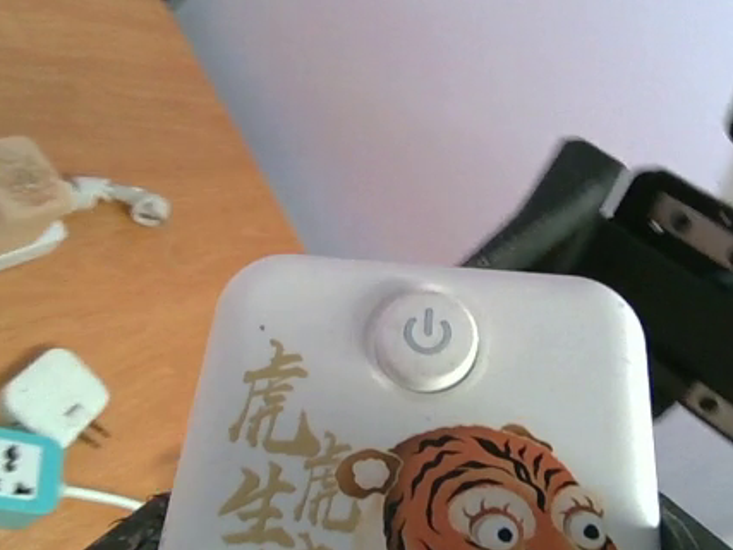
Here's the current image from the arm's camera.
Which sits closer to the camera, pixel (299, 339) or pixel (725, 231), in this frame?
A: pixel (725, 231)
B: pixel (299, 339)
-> B
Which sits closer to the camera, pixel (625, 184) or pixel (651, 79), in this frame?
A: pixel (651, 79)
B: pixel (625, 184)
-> B
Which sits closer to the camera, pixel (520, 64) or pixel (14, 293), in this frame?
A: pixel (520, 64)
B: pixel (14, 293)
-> B
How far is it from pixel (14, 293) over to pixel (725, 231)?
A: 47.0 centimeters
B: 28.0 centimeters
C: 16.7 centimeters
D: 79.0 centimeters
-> A
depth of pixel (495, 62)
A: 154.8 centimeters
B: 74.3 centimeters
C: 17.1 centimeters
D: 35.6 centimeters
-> B
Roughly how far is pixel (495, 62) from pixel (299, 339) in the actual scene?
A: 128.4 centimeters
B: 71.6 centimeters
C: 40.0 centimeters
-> B
